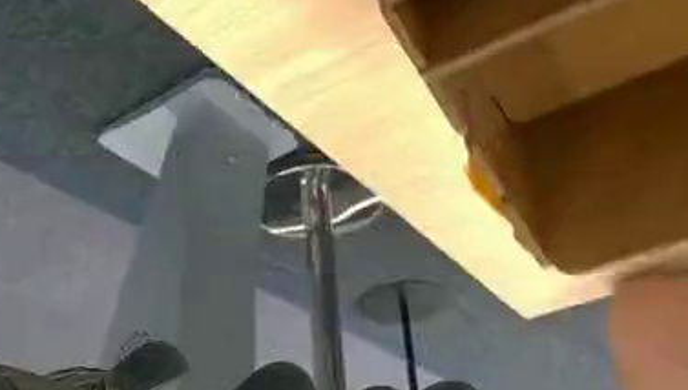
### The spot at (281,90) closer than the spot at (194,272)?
yes

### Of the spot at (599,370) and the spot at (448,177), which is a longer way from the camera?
the spot at (599,370)

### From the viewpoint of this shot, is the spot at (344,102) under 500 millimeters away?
yes

